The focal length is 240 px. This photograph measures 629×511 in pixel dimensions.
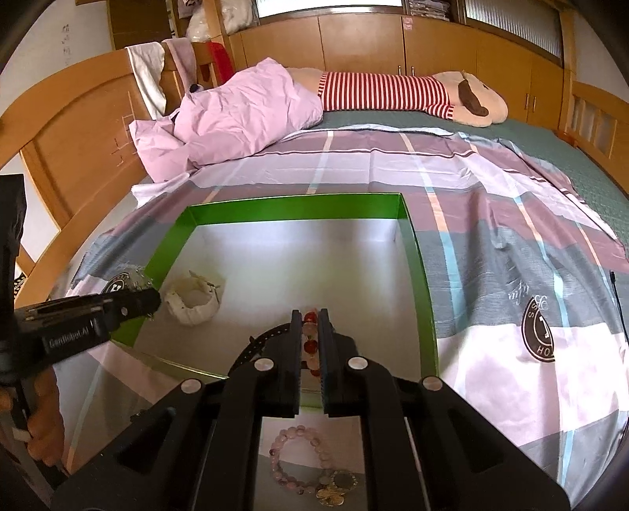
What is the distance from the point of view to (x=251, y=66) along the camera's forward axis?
89.5 centimetres

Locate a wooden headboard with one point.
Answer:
(79, 149)

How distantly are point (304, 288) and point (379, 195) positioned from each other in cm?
13.1

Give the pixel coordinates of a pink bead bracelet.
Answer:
(299,460)

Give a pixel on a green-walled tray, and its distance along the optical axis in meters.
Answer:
(299, 208), 0.277 meters

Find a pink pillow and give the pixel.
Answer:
(244, 114)

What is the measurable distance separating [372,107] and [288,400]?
0.986m

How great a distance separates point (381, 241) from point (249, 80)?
646mm

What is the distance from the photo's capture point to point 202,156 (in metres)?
0.490

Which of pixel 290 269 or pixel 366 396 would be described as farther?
pixel 290 269

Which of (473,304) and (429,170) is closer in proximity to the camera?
(473,304)

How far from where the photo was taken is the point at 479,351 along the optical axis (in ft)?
0.569

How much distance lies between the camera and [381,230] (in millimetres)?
284

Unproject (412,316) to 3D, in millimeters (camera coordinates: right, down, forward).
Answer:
(90, 53, 197)

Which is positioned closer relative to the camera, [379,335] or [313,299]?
[379,335]

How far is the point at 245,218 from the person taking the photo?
0.977 feet

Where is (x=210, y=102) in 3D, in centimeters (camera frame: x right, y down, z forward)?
(-27.6, -42.6, 53.0)

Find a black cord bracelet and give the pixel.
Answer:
[260, 346]

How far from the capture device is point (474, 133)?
587mm

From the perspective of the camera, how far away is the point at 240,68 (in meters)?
0.900

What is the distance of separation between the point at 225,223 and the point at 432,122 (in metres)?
0.765

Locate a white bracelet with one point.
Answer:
[195,301]

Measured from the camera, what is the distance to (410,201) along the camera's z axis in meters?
0.354
